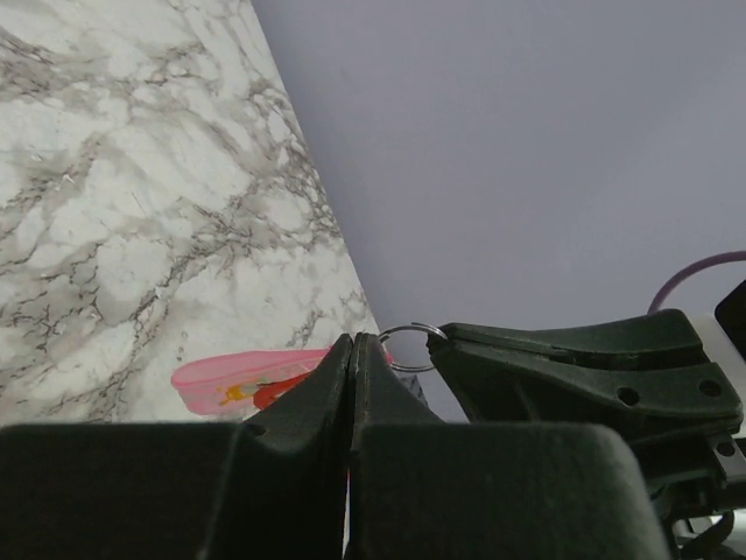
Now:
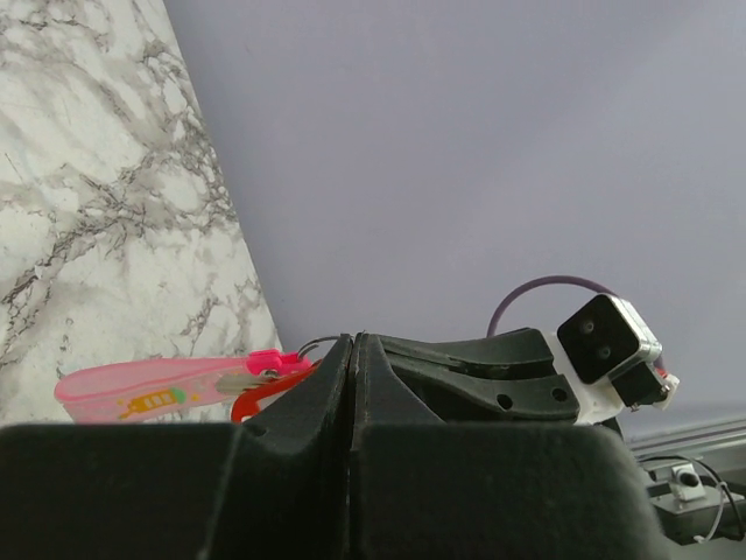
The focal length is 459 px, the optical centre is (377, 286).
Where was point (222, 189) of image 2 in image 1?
[325, 208]
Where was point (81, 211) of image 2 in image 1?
[194, 237]
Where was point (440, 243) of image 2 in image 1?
[548, 245]
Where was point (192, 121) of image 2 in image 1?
[296, 147]
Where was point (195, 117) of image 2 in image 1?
[298, 143]
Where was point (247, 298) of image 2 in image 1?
[352, 310]
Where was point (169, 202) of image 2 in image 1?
[274, 223]
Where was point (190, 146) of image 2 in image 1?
[294, 170]
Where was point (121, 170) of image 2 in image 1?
[230, 198]
